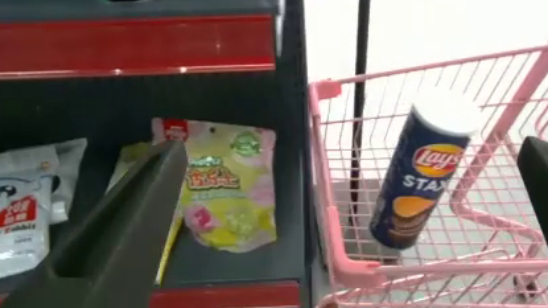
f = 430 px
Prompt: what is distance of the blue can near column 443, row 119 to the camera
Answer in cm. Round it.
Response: 42

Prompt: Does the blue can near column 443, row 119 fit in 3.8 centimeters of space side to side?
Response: Nope.

